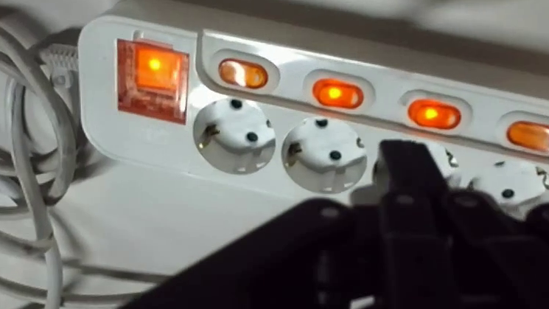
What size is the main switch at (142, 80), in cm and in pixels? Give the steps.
True size ~ 3.3 cm
Opposite edges: (117, 79), (187, 84)
Size in the image = sqrt((187 - 117)**2 + (84 - 79)**2) = 70 px
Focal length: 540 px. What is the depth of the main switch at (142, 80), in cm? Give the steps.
Depth = focal length * true size / size in the image = 540 * 3.3 / 70 = 25.5 cm
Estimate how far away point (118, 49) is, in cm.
23.5
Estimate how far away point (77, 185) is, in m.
0.32
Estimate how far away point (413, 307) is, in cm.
8.4
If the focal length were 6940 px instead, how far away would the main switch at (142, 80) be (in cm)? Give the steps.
Depth = focal length * true size / size in the image = 6940 * 3.3 / 70 = 327.2 cm
